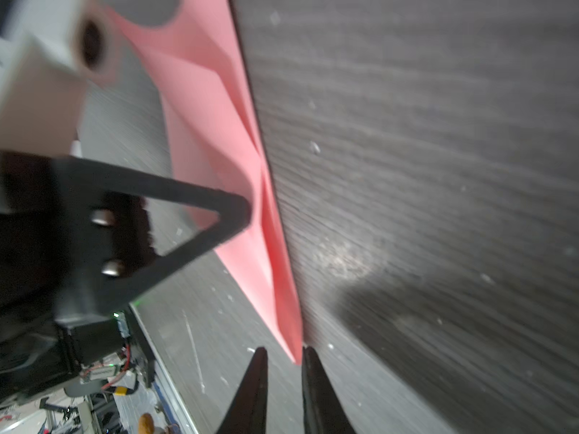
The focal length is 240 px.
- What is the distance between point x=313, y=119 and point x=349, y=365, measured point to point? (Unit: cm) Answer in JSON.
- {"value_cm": 9.8}
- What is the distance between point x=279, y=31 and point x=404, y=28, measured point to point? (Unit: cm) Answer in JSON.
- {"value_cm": 5.0}
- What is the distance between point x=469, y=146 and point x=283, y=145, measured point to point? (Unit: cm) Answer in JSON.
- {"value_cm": 6.7}
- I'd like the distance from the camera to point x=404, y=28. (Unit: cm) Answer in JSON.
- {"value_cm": 7.0}
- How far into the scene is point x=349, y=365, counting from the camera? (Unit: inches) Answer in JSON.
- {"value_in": 4.1}
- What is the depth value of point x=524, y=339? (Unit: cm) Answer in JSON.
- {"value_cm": 6.4}
